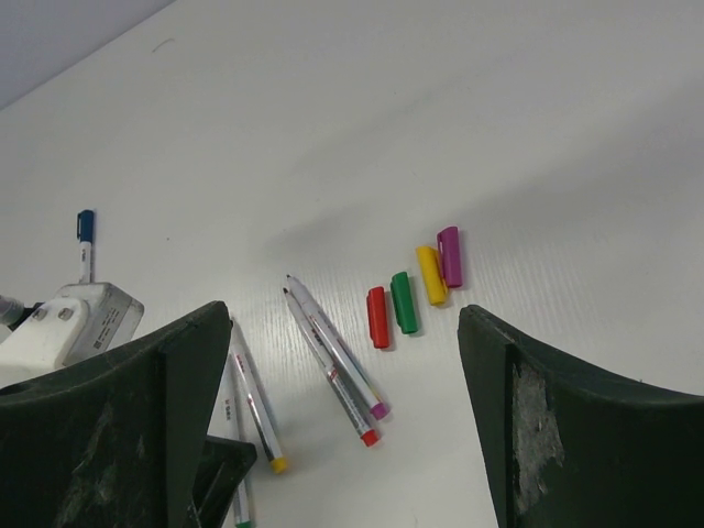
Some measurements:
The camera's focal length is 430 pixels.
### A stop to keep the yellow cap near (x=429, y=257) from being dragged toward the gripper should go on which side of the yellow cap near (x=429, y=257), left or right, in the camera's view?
left

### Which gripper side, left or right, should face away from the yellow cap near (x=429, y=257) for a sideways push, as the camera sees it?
left

